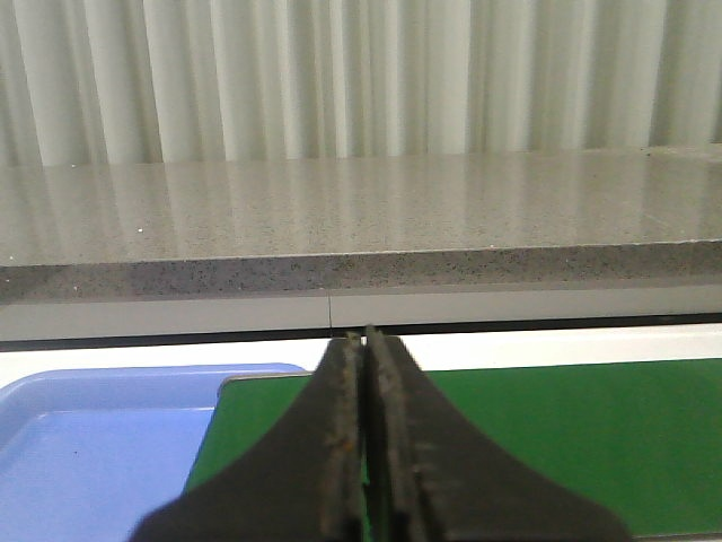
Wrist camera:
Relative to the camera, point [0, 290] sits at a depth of 57.9 centimeters.
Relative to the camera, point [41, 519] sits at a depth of 37.1 centimeters.
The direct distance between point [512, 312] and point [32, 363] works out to 50.3 centimeters.
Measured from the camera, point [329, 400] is 8.8 centimeters away.
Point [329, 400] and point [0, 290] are 61.5 centimeters apart.
